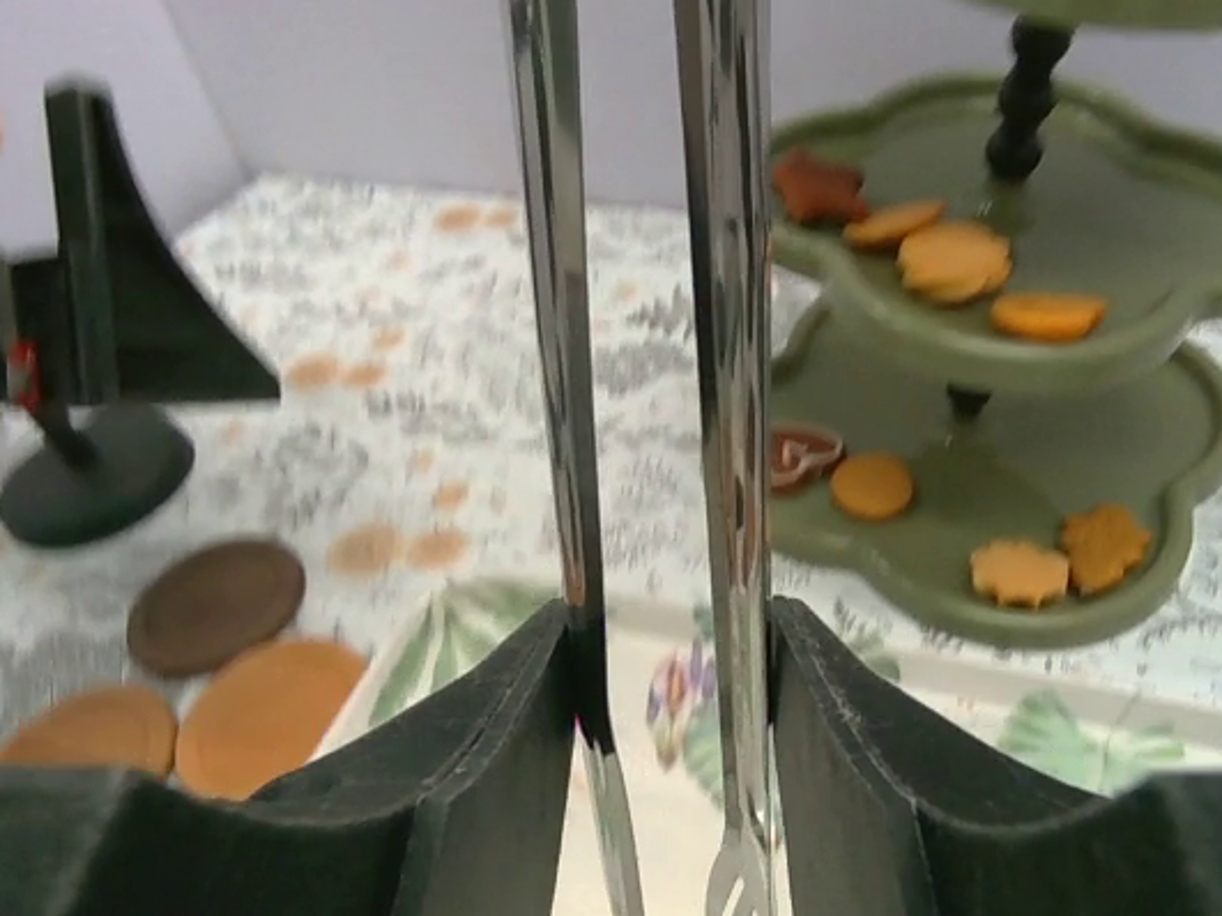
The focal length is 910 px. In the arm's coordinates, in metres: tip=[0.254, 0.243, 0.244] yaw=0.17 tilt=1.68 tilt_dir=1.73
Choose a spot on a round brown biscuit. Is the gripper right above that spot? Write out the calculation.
Round brown biscuit: pixel (107, 726)
Spot straight below the gripper: (673, 621)
Gap right in the image ≈ -0.296 m
Gap up in the image ≈ 0.132 m (as if seen from straight overhead; perspective puts the point's pixel below the landing spot)
Image right, in the arm's axes = (cos(yaw), sin(yaw)) = (cos(0.17), sin(0.17)) = (0.986, 0.169)
Image up, in the arm's axes = (-sin(yaw), cos(yaw)) = (-0.169, 0.986)
Move = gap right × image right + gap up × image up = -0.296 × (0.986, 0.169) + 0.132 × (-0.169, 0.986) = (-0.314, 0.080) m
Target = tip + move = (0.254, 0.243) + (-0.314, 0.080) = (-0.060, 0.323) m
Length of the move = √((-0.314)² + 0.080²) = 0.324 m
Lined up (within 0.02 m)? 0.324 ≥ 0.02, so no
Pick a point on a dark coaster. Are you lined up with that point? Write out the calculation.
Dark coaster: pixel (228, 597)
Spot straight below the gripper: (673, 621)
Gap right in the image ≈ -0.264 m
Gap up in the image ≈ 0.206 m
Image right, in the arm's axes = (cos(yaw), sin(yaw)) = (cos(0.17), sin(0.17)) = (0.986, 0.169)
Image up, in the arm's axes = (-sin(yaw), cos(yaw)) = (-0.169, 0.986)
Move = gap right × image right + gap up × image up = -0.264 × (0.986, 0.169) + 0.206 × (-0.169, 0.986) = (-0.295, 0.158) m
Target = tip + move = (0.254, 0.243) + (-0.295, 0.158) = (-0.041, 0.401) m
Length of the move = √((-0.295)² + 0.158²) = 0.335 m
Lined up (within 0.02 m)? 0.335 ≥ 0.02, so no
